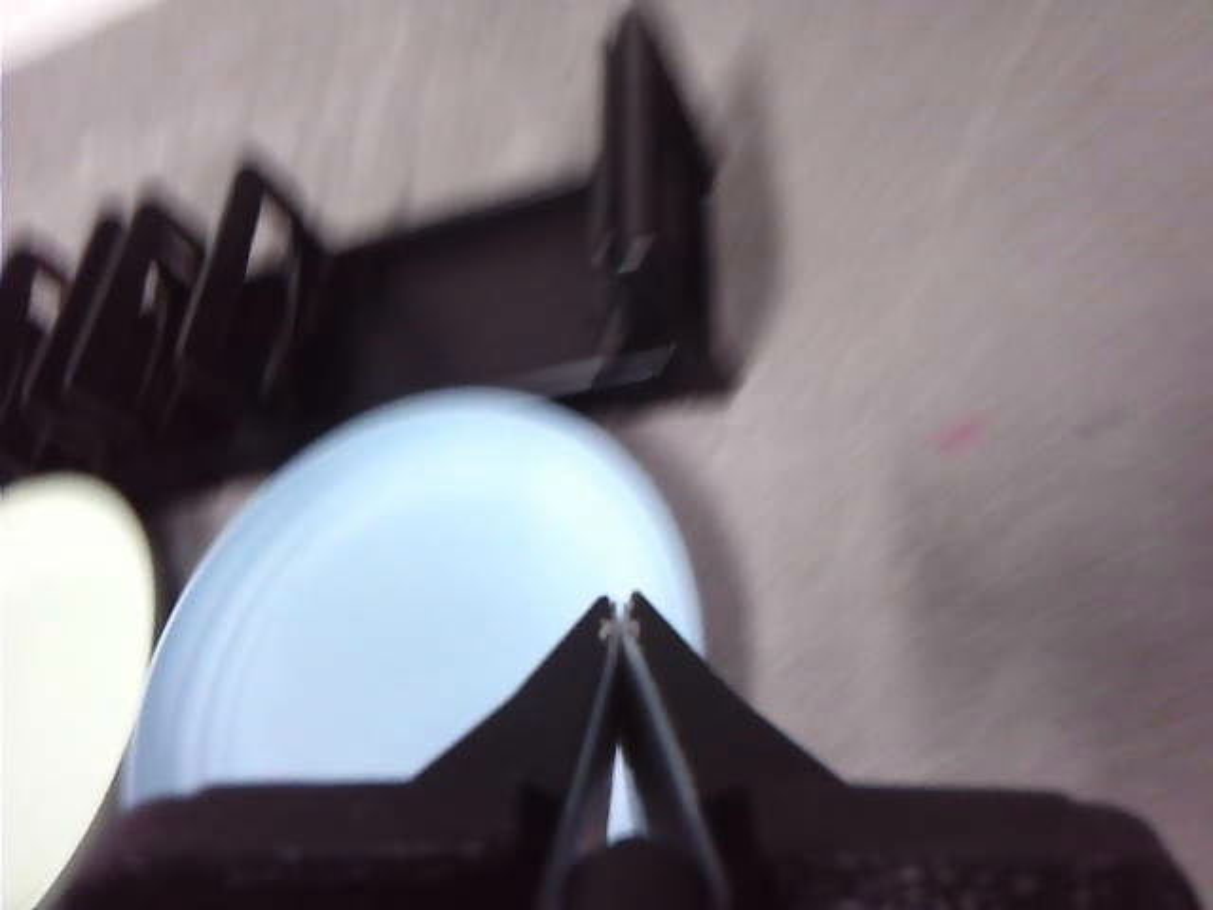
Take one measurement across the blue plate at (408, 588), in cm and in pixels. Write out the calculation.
Real size ≈ 19.3 cm
Opposite edges: (146, 697), (652, 484)
Size in pixels = √((652 − 146)² + (697 − 484)²) = 549 px
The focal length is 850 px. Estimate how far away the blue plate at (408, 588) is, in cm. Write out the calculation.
Depth = focal length × real size / size in pixels = 850 × 19.3 / 549 = 29.9 cm
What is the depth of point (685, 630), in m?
0.26
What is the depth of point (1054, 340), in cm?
25.7
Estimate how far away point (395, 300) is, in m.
0.38
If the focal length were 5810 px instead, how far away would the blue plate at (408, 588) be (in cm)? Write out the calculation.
Depth = focal length × real size / size in pixels = 5810 × 19.3 / 549 = 204.2 cm
